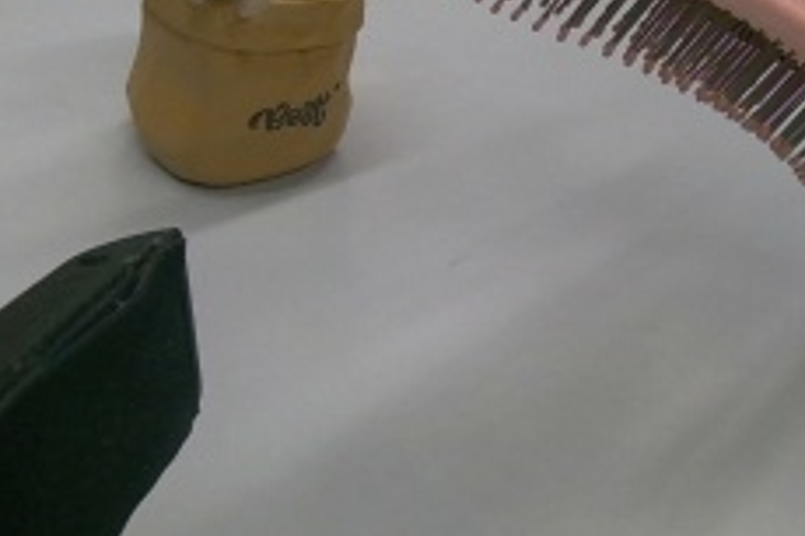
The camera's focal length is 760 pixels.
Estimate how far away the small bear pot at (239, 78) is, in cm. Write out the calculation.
Actual span: about 7.2 cm
Edge pixels: (143, 43), (348, 70)
Span in the image = sqrt((348 - 143)^2 + (70 - 43)^2) = 207 px
Depth = focal length * actual span / span in the image = 760 * 7.2 / 207 = 26.4 cm
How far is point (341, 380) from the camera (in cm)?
23.7
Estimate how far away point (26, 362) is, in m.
0.063
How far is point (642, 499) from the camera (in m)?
0.232
